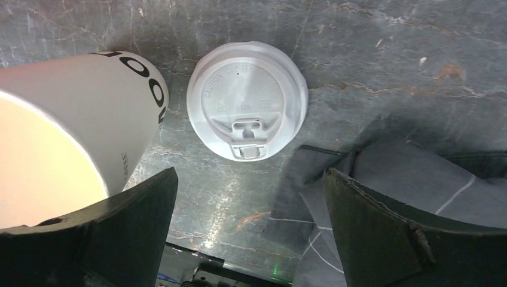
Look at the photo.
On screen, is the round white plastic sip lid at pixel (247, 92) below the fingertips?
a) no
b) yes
a)
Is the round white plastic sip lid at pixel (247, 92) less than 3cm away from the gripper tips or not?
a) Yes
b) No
b)
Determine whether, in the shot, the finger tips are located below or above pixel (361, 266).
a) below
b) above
b)
